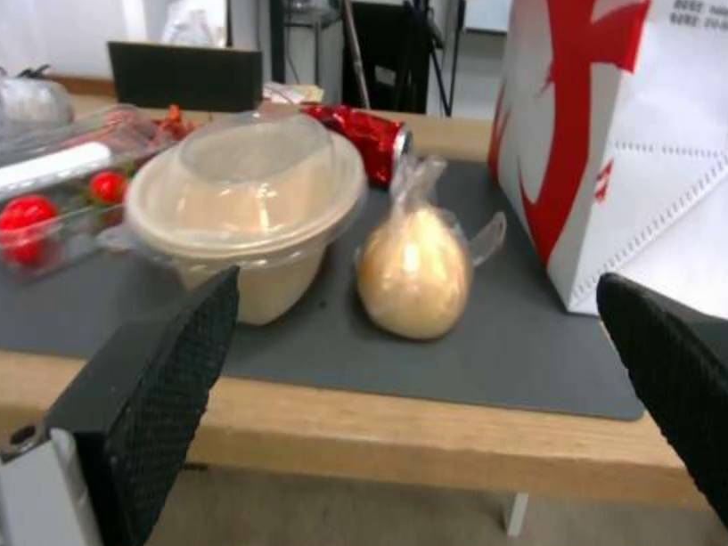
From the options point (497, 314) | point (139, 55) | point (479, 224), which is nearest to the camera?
point (497, 314)

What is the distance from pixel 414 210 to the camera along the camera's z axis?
28.5 cm

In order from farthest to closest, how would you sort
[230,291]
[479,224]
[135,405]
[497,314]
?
[479,224]
[497,314]
[230,291]
[135,405]

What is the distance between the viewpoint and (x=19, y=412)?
241mm

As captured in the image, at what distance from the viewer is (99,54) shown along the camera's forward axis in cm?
82.0

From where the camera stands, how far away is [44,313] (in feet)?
1.010

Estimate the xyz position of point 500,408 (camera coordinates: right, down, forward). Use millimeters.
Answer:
(76, 57, 239)

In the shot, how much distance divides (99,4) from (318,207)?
0.745 meters

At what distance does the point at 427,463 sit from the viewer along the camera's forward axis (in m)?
0.221

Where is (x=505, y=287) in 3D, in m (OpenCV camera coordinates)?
(0.112, 0.008, 0.337)

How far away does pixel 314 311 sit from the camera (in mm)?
308

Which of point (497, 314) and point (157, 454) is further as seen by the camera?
point (497, 314)

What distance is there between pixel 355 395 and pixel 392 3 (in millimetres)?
2796

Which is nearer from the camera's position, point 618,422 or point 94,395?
point 94,395

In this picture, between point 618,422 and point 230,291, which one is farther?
point 618,422

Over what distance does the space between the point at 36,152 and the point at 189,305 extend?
500 mm

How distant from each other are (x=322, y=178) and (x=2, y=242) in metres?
0.251

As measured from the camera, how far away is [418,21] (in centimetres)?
207.5

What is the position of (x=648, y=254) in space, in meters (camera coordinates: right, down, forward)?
(0.199, -0.010, 0.293)

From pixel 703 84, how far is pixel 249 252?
0.287 metres

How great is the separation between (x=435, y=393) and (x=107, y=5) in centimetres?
84.5

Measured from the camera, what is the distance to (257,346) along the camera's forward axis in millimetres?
278

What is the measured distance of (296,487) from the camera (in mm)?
1153
